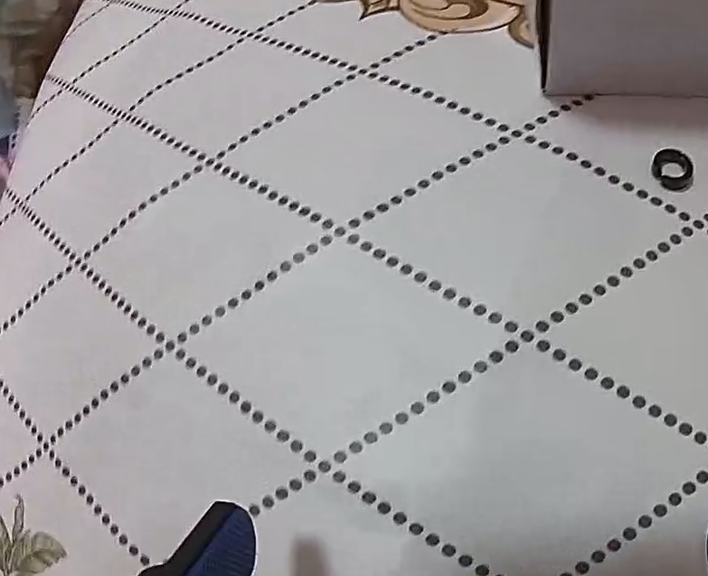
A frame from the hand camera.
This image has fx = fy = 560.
Query: What is the range offset of the spot at pixel (158, 360) behind the spot at pixel (540, 522)? (in cm)
Result: 4.6 cm behind.
Query: What is the range offset of the spot at pixel (94, 488) behind the spot at pixel (628, 546)? (in cm)
Result: 4.4 cm behind.
Query: Judge whether the spot at pixel (320, 398) lies more than 20 cm away from the camera.
Result: nope
Query: Can you measure the spot at pixel (202, 508) to the spot at pixel (540, 522)? (in cm)
Result: Roughly 9.2 cm in a straight line.
